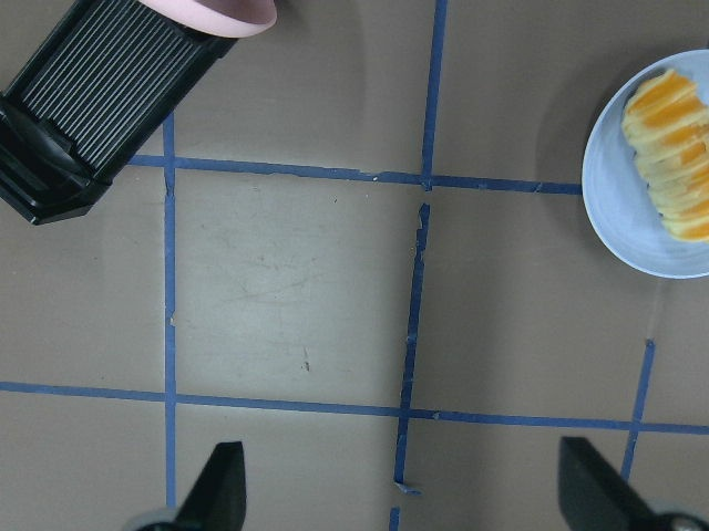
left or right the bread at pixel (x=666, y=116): Right.
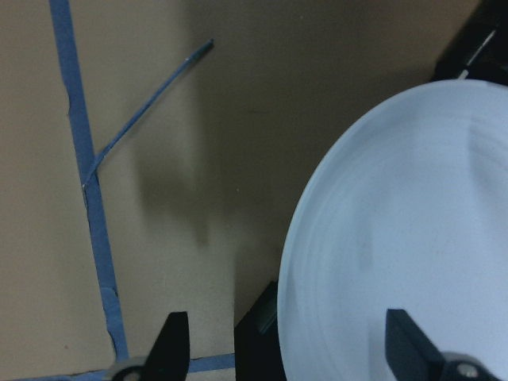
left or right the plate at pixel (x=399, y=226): Right.
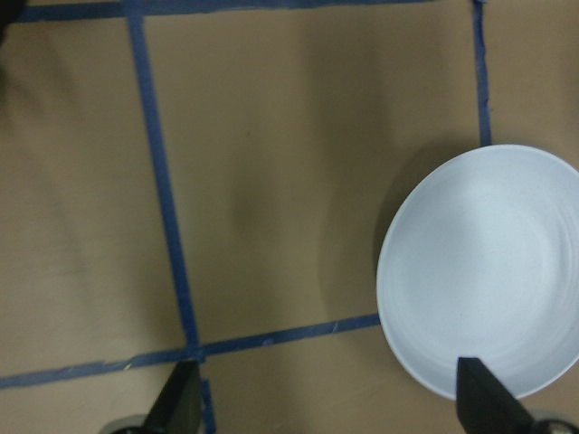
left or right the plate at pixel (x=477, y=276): Right.
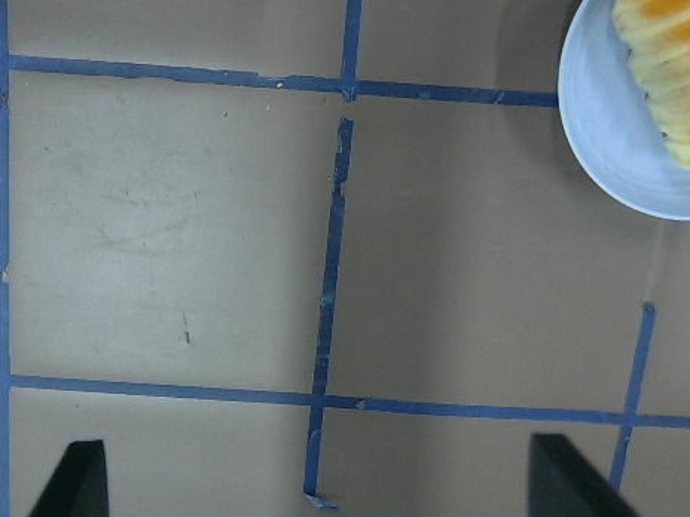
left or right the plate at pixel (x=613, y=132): Right.
